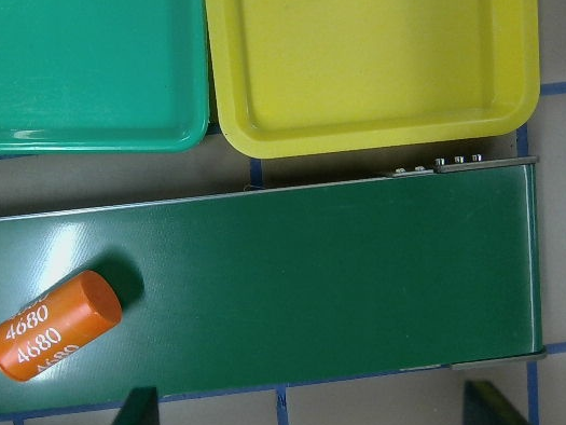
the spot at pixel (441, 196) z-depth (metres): 0.38
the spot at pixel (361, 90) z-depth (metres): 0.43
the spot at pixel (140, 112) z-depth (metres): 0.43
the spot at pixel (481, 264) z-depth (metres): 0.39
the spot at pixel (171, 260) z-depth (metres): 0.38
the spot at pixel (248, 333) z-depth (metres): 0.39
